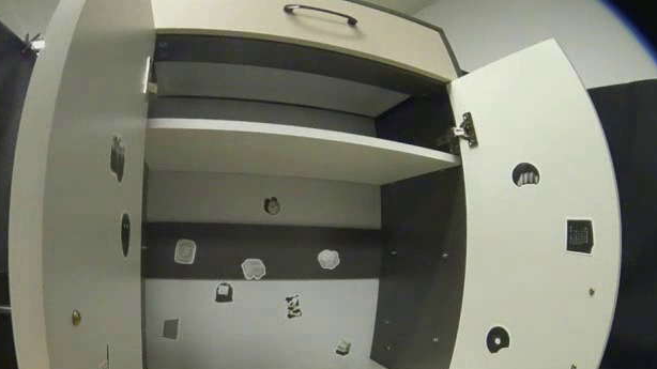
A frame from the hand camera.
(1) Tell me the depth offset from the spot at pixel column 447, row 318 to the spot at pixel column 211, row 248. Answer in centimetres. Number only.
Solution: 9.2
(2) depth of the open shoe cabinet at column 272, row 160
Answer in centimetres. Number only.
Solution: 51.6
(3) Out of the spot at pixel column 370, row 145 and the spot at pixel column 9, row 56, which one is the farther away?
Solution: spot at pixel column 9, row 56
